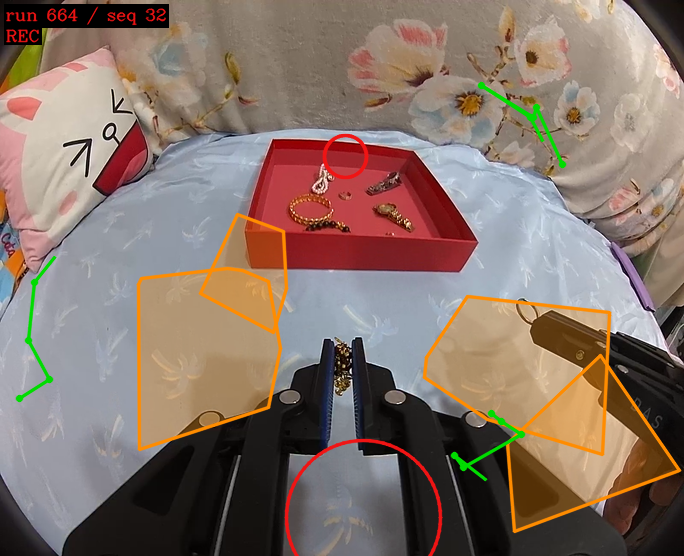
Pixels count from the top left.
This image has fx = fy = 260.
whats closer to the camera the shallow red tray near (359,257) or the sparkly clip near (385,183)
Of the shallow red tray near (359,257) and the sparkly clip near (385,183), the camera is closer to the shallow red tray.
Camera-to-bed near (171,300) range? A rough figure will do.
The photo places the bed near (171,300) at a depth of 8 in.
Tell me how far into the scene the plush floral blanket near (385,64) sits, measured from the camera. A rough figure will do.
Seen from the camera, the plush floral blanket near (385,64) lies at a depth of 14 in.
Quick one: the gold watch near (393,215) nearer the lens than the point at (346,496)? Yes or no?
no
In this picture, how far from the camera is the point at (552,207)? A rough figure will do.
The z-distance from the camera to the point at (552,207) is 20 in.
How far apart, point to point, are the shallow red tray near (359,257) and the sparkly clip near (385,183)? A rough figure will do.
Measured point to point, the shallow red tray near (359,257) and the sparkly clip near (385,183) are 8 in apart.
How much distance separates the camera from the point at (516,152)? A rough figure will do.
The range from the camera to the point at (516,152) is 20 in.
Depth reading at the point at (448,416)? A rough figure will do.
In this image, the depth of the point at (448,416) is roughly 3 in.
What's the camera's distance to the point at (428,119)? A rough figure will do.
The estimated depth of the point at (428,119) from the camera is 19 in.
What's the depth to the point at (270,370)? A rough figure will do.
As far as I can tell, the point at (270,370) is 7 in from the camera.
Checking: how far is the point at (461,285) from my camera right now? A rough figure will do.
As far as I can tell, the point at (461,285) is 11 in from the camera.
